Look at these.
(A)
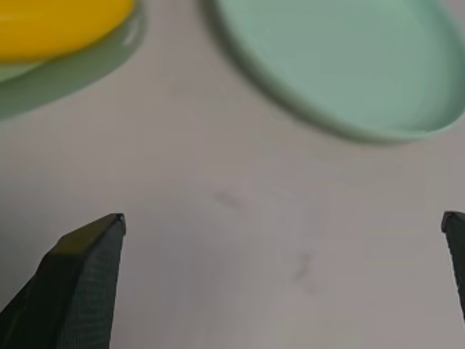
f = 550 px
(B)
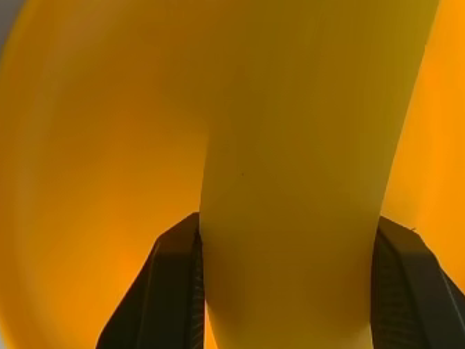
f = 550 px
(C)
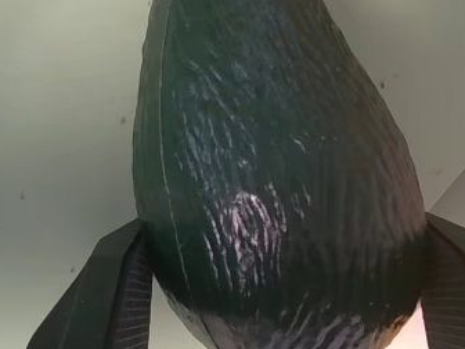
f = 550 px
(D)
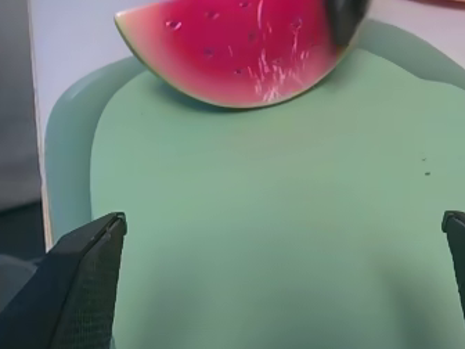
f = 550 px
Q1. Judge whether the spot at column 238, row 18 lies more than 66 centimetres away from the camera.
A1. no

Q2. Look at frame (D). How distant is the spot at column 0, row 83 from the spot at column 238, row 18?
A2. around 96.5 centimetres

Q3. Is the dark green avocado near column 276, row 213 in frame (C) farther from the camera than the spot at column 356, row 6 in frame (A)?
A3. no

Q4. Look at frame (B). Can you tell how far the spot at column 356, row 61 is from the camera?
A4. around 10.0 centimetres

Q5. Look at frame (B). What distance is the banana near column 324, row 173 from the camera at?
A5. around 10.4 centimetres

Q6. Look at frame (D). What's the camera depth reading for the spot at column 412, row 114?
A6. around 26.6 centimetres

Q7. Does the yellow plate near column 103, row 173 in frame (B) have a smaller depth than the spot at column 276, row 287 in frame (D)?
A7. yes

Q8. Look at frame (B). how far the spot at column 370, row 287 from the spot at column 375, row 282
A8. around 0.3 centimetres

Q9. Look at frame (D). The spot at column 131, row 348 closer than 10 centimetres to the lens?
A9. no

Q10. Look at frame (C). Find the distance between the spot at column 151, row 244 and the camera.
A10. around 10.9 centimetres

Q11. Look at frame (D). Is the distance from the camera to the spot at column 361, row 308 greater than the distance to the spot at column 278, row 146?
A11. no

